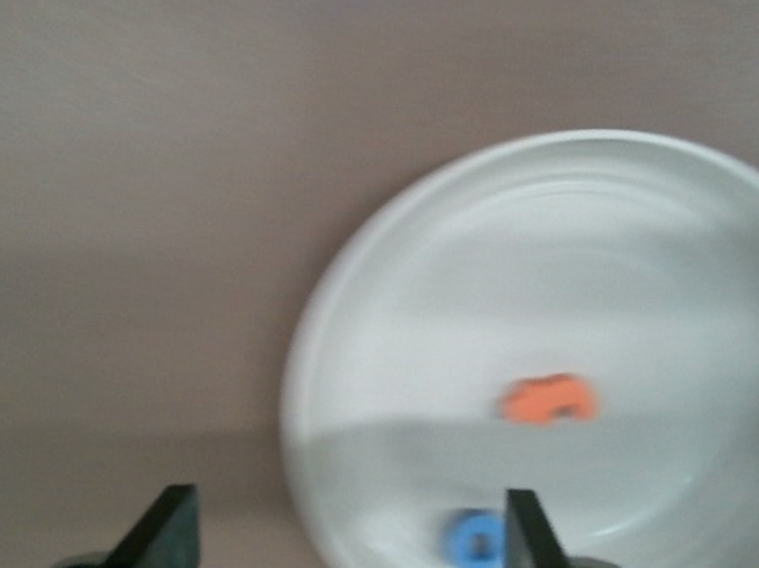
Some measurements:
Question: How much distance separates the camera from the beige plate at column 676, row 224? Reply in plain English.
Answer: Relative to the camera, the beige plate at column 676, row 224 sits at a depth of 0.209 metres.

Question: How far should the hand move laterally to line up with the beige plate at column 676, row 224? Reply in plain English.
Answer: With respect to the gripper tips, the lateral displacement of the beige plate at column 676, row 224 is 0.108 metres to the right.

